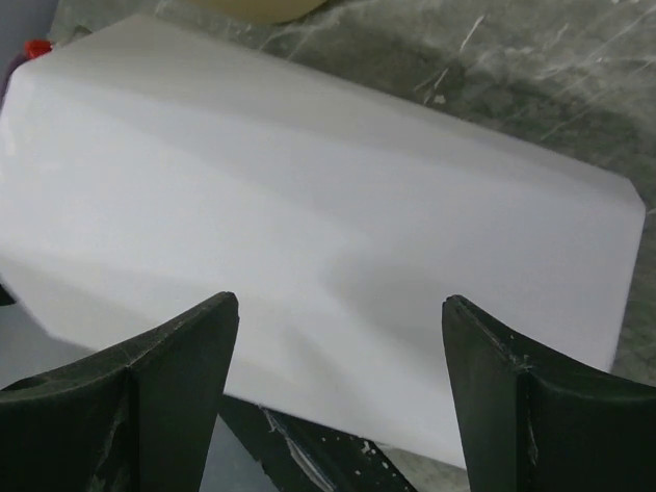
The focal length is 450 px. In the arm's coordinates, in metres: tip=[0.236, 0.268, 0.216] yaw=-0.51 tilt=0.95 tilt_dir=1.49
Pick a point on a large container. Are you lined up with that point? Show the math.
Large container: pixel (204, 171)
Spot straight below the gripper: (400, 288)
Gap right in the picture ≈ -0.080 m
Gap up in the picture ≈ 0.050 m
Picture right, in the arm's axes = (cos(yaw), sin(yaw)) = (cos(-0.51), sin(-0.51)) = (0.873, -0.488)
Picture up, in the arm's axes = (-sin(yaw), cos(yaw)) = (0.488, 0.873)
Move = gap right × picture right + gap up × picture up = -0.080 × (0.873, -0.488) + 0.050 × (0.488, 0.873) = (-0.045, 0.083) m
New position = tip + move = (0.236, 0.268) + (-0.045, 0.083) = (0.191, 0.351) m
Length of the move = √((-0.045)² + 0.083²) = 0.094 m
Lined up (within 0.02 m)? 0.094 ≥ 0.02, so no
